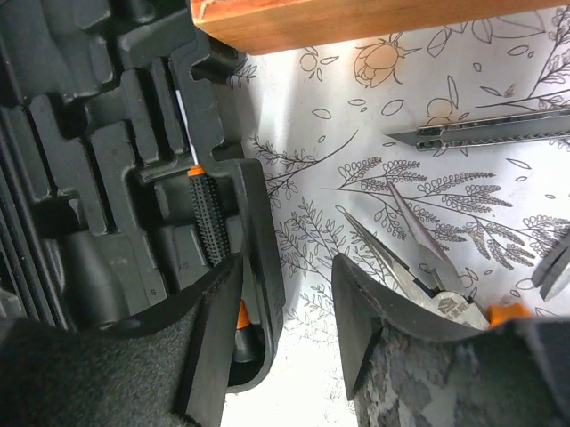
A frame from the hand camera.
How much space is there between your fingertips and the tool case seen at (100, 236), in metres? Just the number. 0.113
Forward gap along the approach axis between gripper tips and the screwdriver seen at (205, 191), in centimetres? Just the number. 2.7
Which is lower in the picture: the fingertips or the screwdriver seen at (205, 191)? the fingertips
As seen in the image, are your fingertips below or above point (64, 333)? above
